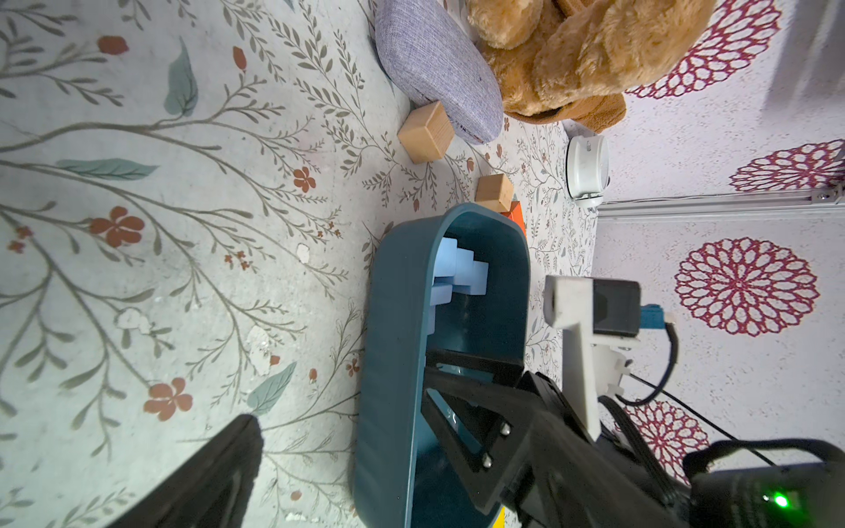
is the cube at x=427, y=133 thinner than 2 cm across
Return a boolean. False
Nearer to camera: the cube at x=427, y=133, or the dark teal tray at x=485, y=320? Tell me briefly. The cube is closer to the camera.
